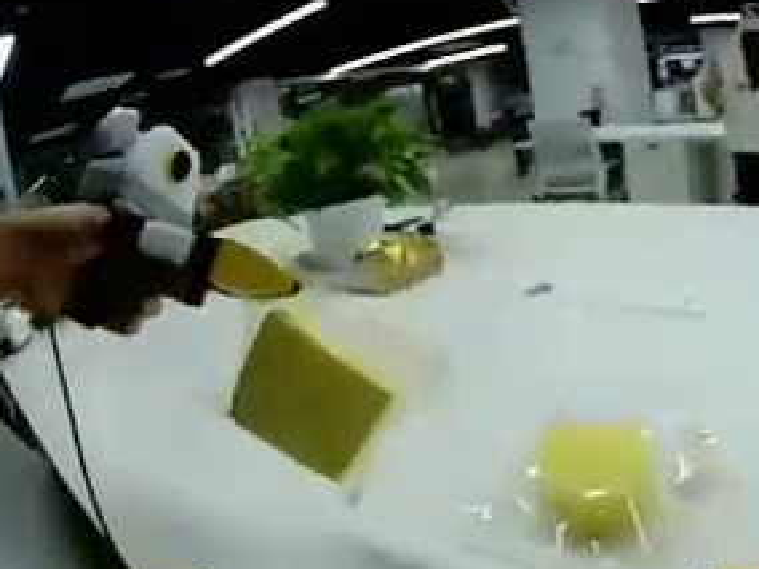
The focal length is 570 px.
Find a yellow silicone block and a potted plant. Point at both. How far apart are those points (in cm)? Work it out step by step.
Yellow silicone block: pixel (303, 399), depth ≈ 29.8 cm
Potted plant: pixel (346, 158), depth ≈ 94.2 cm
Offset across the image ≈ 36.2 cm
Depth offset = 94.2 - 29.8 = 64.4 cm
Straight-line distance = √(offset across the image² + depth offset²) = √(36.2² + 64.4²) = 73.9 cm
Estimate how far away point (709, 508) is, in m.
0.319
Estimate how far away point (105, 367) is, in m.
0.786
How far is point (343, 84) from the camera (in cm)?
531.1
